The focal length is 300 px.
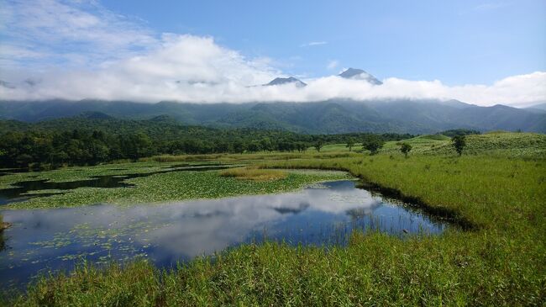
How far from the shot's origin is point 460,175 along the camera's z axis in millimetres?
31344

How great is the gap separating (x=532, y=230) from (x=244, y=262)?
13.6 m

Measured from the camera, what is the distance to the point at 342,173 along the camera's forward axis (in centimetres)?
5381

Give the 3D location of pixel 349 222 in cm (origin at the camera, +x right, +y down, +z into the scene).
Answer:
(579, 519, 2267)

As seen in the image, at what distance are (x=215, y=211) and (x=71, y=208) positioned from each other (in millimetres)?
15734

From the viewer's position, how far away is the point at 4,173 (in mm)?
76000

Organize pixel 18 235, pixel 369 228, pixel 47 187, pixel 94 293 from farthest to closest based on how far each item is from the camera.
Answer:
pixel 47 187 > pixel 18 235 > pixel 369 228 > pixel 94 293

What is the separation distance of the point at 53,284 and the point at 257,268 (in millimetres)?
8312

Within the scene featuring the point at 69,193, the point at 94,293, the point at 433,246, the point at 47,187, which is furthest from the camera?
the point at 47,187

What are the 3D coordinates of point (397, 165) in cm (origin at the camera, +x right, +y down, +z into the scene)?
(1995, 188, 4816)

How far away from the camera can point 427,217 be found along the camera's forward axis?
22.8m

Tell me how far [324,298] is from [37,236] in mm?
22629

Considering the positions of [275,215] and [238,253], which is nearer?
[238,253]

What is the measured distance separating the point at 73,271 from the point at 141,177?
142 ft

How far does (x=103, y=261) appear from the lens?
1659cm

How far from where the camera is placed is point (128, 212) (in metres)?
28.5

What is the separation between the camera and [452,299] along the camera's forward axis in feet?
30.2

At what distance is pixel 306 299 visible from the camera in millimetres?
10195

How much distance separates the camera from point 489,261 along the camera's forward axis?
11430 mm

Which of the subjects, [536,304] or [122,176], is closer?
[536,304]

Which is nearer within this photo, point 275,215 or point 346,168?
point 275,215

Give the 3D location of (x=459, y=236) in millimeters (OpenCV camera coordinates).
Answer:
(9348, 4159, 15062)

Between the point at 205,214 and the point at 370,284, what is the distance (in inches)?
773
